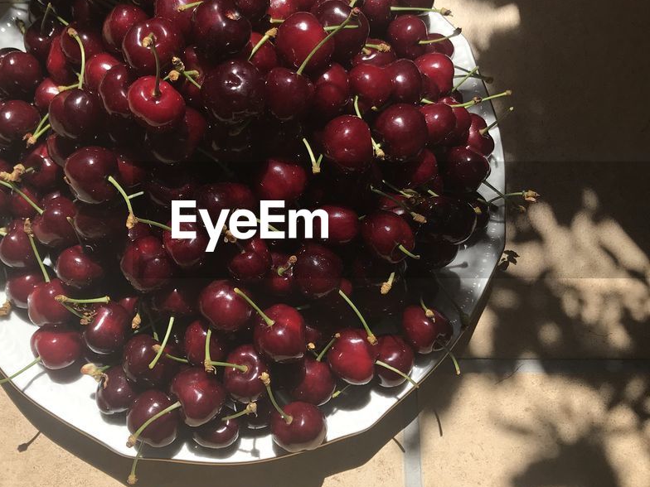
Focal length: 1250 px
- Who is nearer to the camera, the white plate near [82, 389] or the pile of cherries near [220, 131]? Tell me briefly.
- Looks like the pile of cherries.
- Let me check the distance from the cherry stem near [321, 44] to the white plate near [82, 389]. No need to be exact. Answer in a sentence.
- My estimate is 206 mm.
